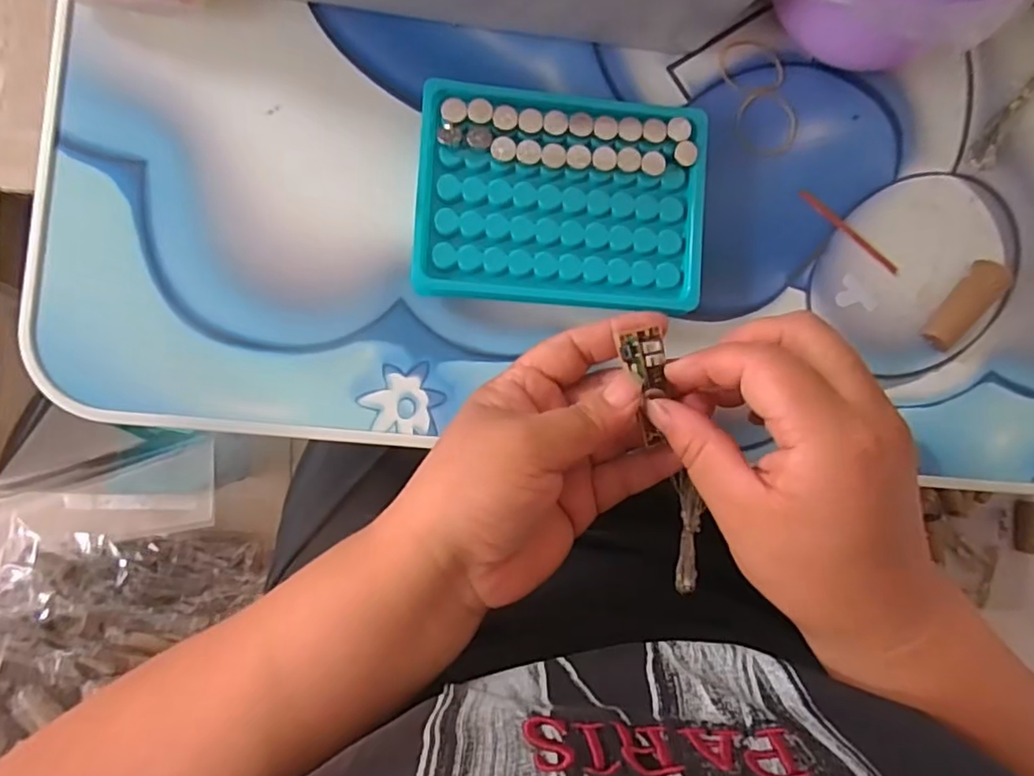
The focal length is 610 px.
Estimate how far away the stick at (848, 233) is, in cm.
31.6
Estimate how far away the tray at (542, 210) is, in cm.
28.6
